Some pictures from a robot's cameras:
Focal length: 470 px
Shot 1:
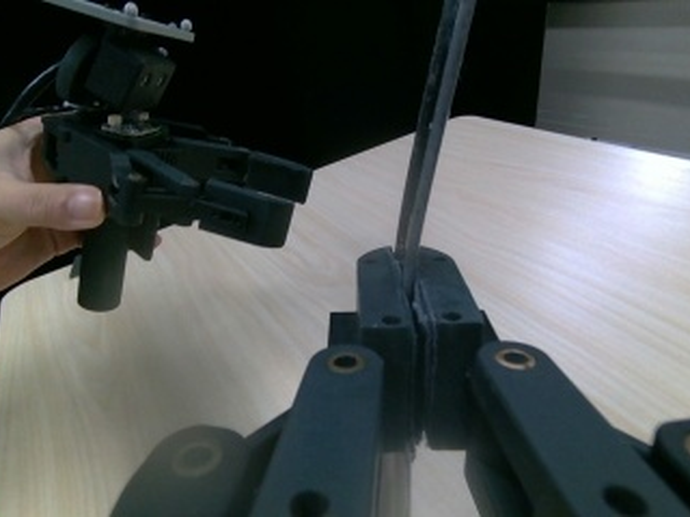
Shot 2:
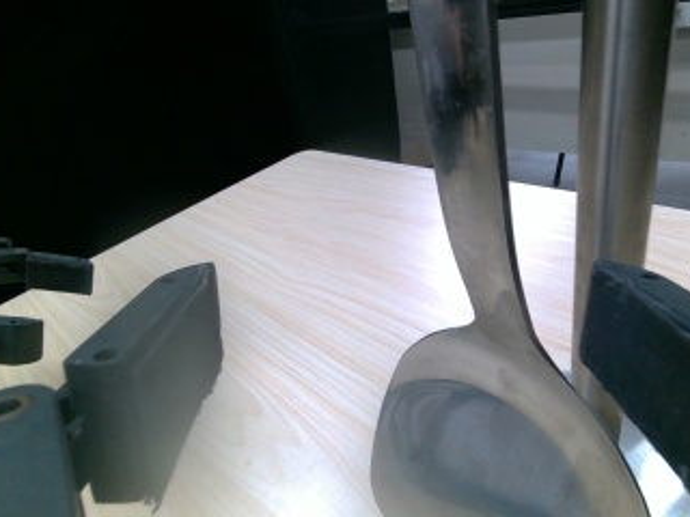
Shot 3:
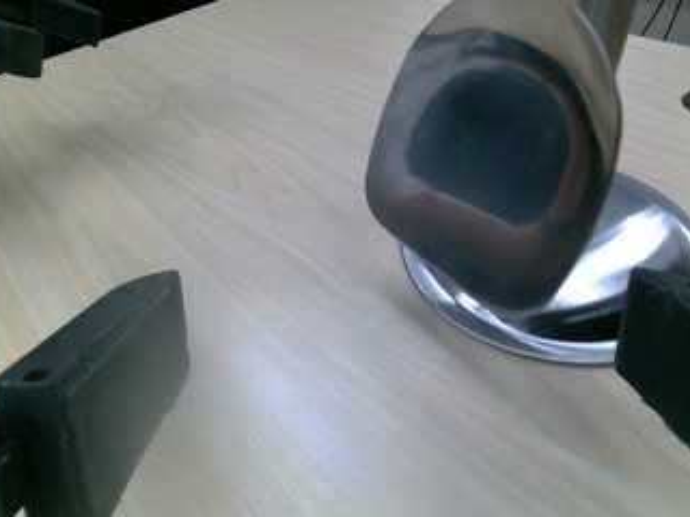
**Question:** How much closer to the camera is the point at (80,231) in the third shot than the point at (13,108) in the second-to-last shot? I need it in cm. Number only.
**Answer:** 55.5

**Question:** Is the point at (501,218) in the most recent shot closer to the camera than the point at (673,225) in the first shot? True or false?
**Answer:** True

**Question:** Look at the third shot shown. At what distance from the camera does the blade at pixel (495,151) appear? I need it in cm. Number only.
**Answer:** 14.3

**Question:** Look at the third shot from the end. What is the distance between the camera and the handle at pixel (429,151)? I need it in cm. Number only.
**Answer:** 8.9

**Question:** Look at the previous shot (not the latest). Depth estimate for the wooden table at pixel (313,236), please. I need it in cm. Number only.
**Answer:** 47.4

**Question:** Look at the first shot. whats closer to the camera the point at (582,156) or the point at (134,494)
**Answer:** point at (134,494)

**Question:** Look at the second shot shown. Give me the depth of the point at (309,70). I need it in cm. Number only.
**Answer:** 125.2

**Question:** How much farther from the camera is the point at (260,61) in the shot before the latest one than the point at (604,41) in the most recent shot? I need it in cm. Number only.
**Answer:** 105.2

